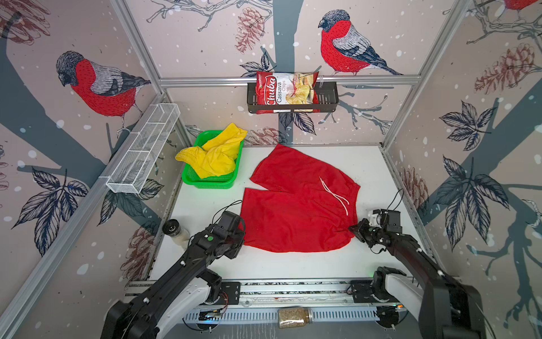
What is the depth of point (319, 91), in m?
0.937
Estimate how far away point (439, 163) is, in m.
0.834
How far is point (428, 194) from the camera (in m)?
0.929
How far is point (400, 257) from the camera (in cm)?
59.0
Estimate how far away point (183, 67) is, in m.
0.912
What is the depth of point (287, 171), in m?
1.105
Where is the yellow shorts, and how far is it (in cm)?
(217, 156), 106.1 cm
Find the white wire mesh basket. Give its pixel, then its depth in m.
(162, 116), 0.931 m
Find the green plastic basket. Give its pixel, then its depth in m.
(189, 176), 1.020 m
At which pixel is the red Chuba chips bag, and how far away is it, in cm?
(271, 88), 89.0 cm
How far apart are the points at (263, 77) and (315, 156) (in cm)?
52.9
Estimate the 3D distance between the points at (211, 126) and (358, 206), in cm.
88.3
